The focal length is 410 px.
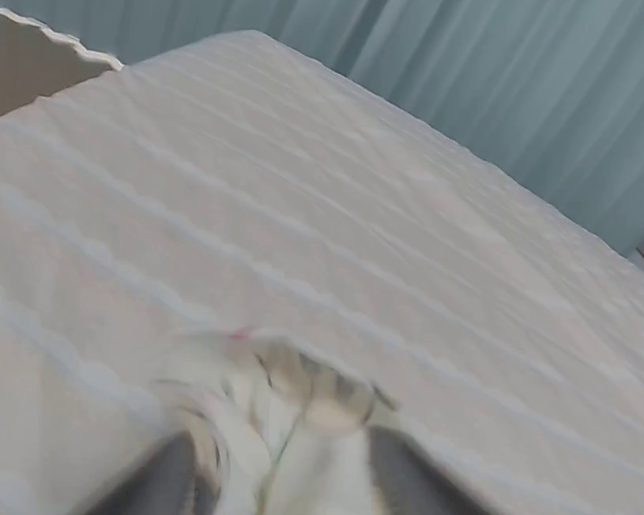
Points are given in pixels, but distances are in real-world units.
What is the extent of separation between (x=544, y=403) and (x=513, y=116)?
42.56 inches

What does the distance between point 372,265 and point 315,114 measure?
1.182ft

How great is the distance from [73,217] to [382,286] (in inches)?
11.02

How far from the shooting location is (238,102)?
22.13 inches

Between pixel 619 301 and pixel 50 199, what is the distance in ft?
3.193

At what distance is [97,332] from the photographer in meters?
0.223

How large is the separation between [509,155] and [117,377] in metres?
1.364

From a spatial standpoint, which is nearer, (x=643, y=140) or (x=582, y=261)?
(x=582, y=261)

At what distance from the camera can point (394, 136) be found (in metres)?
0.772

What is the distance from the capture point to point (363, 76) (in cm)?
120.5

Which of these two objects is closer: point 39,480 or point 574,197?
point 39,480

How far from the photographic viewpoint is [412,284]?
1.391 feet

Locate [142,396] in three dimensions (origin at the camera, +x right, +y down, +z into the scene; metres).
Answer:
(-0.099, 0.080, 0.211)

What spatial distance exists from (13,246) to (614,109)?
1.547m

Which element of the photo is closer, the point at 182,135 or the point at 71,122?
the point at 71,122

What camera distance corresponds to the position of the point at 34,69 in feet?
3.757

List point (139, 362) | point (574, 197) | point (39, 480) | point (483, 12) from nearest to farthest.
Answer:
1. point (39, 480)
2. point (139, 362)
3. point (483, 12)
4. point (574, 197)

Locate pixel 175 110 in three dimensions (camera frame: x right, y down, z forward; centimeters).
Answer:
(-18.0, -18.0, 46.3)

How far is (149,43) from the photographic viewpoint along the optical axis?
1283mm

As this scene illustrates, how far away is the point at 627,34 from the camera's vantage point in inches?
39.09

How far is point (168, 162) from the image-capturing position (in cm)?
38.0

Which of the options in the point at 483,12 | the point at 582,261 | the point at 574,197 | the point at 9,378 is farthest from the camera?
the point at 574,197

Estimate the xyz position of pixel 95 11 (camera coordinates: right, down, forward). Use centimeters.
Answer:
(-84.6, -92.5, 123.8)
